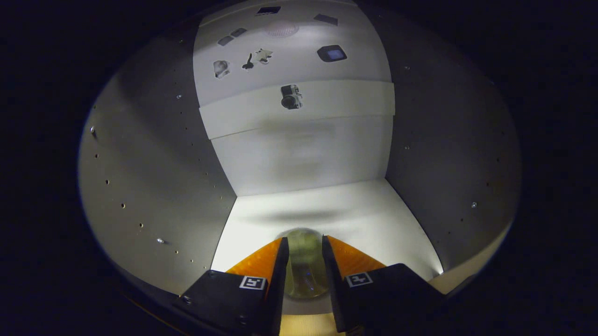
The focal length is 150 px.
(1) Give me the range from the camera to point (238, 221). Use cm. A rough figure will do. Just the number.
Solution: 26
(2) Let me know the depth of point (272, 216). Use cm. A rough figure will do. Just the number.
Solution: 26
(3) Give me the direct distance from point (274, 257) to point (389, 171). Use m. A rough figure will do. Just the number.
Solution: 0.29
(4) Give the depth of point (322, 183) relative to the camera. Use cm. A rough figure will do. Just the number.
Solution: 31
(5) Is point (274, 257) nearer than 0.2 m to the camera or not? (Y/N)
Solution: Y
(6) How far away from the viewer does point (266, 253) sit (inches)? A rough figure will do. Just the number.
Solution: 4
